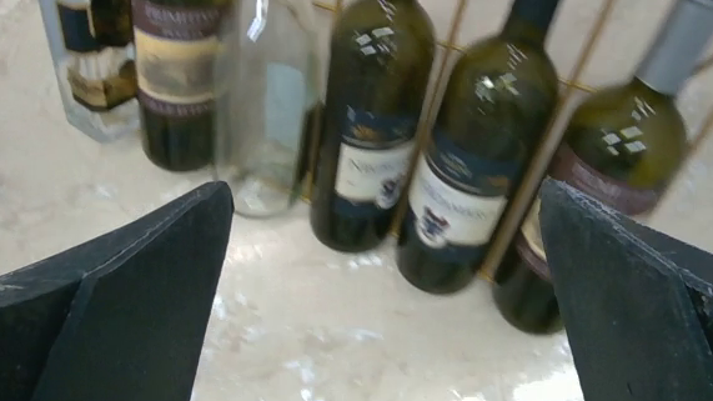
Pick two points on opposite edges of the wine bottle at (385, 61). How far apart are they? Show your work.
True size: about 6.6 cm
Endpoints: (330, 54), (429, 67)
Size in pixels = sqrt((429 - 330)^2 + (67 - 54)^2) = 100 px
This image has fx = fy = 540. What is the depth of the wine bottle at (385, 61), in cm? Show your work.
Depth = focal length * true size / size in pixels = 540 * 6.6 / 100 = 35.6 cm
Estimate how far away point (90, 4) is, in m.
0.415
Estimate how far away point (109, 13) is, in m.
0.427
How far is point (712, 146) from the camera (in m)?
0.482
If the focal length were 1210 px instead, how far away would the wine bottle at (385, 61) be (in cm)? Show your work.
Depth = focal length * true size / size in pixels = 1210 * 6.6 / 100 = 79.9 cm
